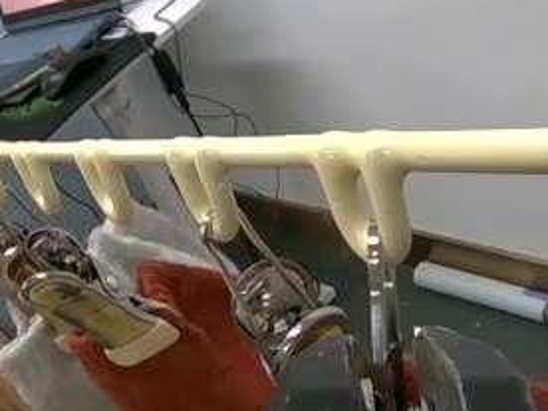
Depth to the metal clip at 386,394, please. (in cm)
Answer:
8.6 centimeters.
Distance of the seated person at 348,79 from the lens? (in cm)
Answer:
Not in view.
